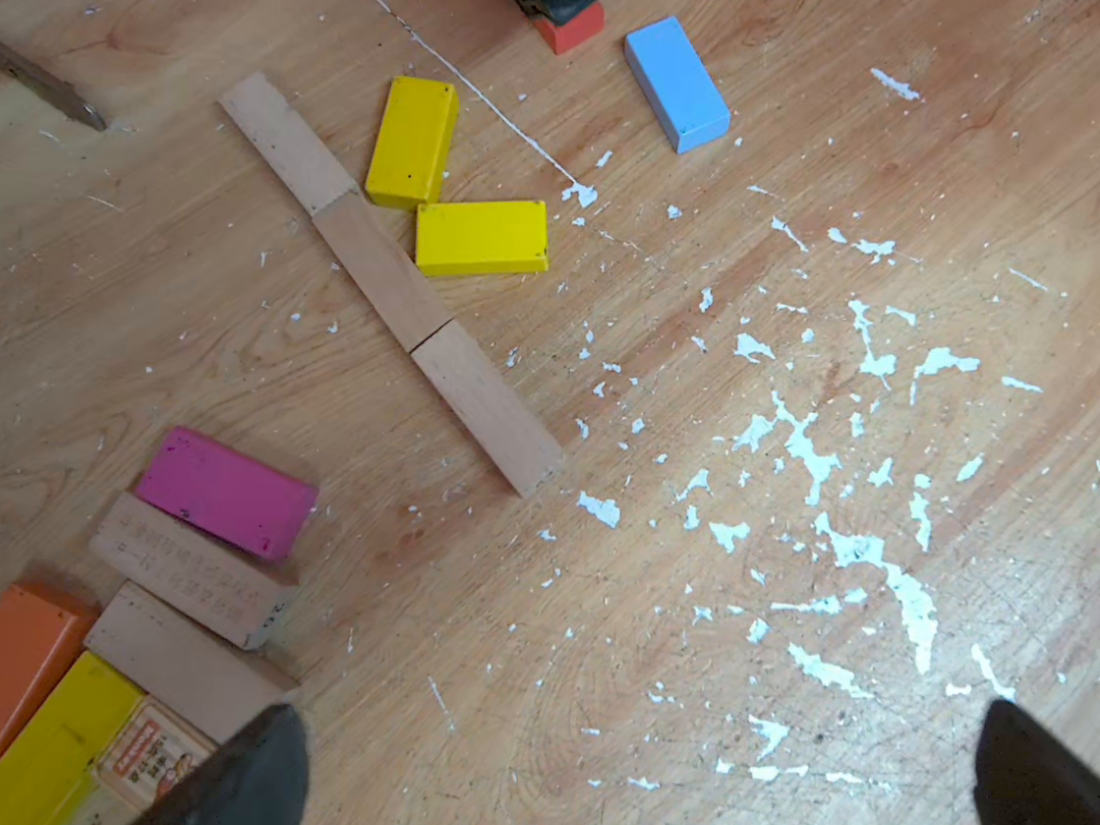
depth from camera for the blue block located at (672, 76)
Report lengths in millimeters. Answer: 325mm.
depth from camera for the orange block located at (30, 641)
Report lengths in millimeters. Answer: 244mm.
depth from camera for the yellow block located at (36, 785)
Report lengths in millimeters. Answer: 233mm.
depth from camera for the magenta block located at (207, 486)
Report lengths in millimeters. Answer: 261mm.
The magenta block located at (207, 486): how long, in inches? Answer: 2.5in.
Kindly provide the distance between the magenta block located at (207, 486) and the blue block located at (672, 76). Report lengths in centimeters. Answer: 26.5cm.
